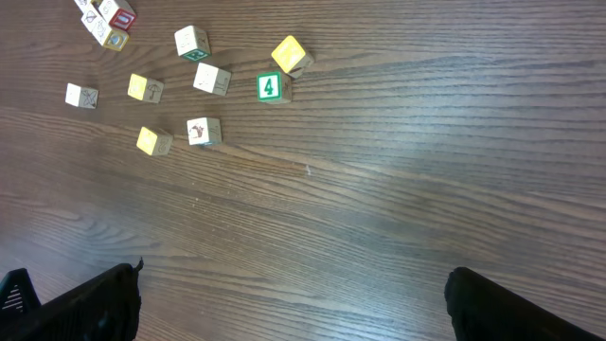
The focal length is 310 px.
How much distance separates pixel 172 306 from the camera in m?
0.453

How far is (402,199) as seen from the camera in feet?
1.055

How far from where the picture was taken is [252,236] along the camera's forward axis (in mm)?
394

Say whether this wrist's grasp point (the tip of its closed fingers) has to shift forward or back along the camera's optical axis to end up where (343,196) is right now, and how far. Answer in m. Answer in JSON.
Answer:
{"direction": "forward", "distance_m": 0.251}

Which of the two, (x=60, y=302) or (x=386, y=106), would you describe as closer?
(x=60, y=302)

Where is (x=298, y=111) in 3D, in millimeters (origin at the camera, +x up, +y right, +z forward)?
(67, -2, 360)

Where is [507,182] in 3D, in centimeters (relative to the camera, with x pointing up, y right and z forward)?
(-1.3, 19.4, 28.5)

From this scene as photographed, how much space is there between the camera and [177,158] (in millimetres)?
432

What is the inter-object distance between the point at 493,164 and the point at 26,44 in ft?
2.482

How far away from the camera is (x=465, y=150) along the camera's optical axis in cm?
29.7

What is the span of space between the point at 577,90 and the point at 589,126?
1.28 inches

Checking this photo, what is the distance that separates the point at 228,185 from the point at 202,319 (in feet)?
0.658

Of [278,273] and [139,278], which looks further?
[139,278]

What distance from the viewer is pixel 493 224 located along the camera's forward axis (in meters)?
0.291

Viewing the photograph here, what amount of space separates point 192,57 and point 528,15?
0.364 m

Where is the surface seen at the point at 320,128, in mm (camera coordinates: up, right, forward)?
(46, 23, 351)

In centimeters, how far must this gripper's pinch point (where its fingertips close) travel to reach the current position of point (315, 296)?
29.5

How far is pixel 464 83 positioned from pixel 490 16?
63 millimetres

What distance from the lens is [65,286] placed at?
0.549 metres

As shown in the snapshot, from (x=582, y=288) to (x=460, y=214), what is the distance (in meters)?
0.114

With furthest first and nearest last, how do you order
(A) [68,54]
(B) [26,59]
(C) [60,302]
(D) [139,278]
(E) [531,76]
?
(B) [26,59] > (A) [68,54] > (D) [139,278] > (E) [531,76] > (C) [60,302]

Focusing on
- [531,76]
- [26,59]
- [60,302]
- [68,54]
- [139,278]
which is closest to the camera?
[60,302]

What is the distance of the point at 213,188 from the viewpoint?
41.2 centimetres

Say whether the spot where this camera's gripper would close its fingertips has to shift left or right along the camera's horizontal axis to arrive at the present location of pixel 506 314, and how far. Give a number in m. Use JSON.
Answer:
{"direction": "right", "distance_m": 0.047}

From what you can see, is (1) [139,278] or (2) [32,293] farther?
(1) [139,278]

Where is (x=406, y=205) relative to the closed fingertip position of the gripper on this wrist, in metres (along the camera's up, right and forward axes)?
(-0.003, 0.111, 0.226)

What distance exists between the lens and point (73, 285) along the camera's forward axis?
541mm
